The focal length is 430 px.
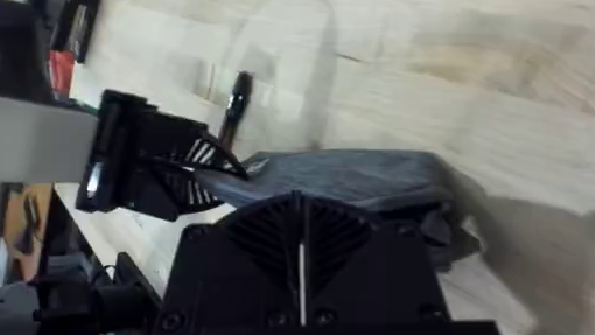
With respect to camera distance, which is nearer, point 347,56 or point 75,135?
point 75,135

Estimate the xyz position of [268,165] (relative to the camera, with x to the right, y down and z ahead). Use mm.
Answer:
(-25, -2, 372)

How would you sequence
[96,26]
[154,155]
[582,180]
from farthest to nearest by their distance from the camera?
[96,26] > [154,155] > [582,180]

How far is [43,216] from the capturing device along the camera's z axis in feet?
5.269

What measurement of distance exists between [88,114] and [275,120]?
179 mm

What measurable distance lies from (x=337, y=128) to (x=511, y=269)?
0.177 m

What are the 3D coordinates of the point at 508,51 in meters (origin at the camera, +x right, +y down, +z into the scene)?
(0.136, -0.075, 0.275)

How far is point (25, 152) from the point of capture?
294 millimetres

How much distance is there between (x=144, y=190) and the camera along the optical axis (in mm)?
364

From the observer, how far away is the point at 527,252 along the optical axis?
26.3 centimetres

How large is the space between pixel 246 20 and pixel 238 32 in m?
0.019

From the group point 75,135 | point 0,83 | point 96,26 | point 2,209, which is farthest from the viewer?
point 2,209

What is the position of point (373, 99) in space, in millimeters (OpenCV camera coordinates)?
(63, -56, 351)

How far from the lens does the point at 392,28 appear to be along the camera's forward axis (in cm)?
34.0

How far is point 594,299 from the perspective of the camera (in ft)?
0.780

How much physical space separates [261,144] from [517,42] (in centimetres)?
26.3

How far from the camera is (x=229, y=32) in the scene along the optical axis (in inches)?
20.08

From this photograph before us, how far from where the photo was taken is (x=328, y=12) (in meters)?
0.392

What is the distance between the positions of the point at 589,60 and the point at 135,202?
342 mm

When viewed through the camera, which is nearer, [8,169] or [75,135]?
[8,169]

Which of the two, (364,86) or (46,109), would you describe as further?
(364,86)

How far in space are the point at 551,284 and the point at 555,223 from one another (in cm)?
3.6

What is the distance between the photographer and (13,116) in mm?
279
